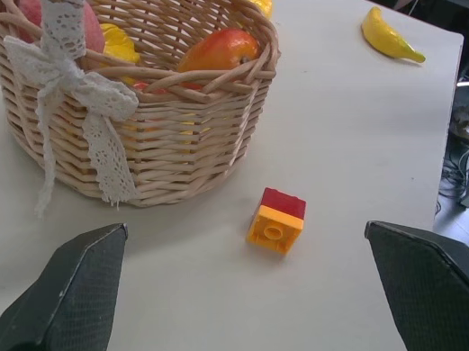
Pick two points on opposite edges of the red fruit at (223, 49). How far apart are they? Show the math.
Actual size ≈ 5.4 cm
Endpoints: (188, 51), (257, 48)
Size in the image = √((257 - 188)² + (51 - 48)²) = 69 px
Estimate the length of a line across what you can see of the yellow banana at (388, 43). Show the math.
Actual size ≈ 3.6 cm
Endpoints: (380, 51), (398, 34)
Size in the image = √((398 - 380)² + (51 - 34)²) = 25 px
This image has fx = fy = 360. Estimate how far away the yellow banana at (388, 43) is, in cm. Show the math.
Distance = focal length · actual size / size in the image = 360 · 3.6 / 25 = 51.8 cm
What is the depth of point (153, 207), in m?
0.251
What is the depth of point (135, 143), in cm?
20.0
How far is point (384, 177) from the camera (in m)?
0.336
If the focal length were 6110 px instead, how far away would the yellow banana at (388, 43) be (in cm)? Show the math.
Distance = focal length · actual size / size in the image = 6110 · 3.6 / 25 = 879.8 cm
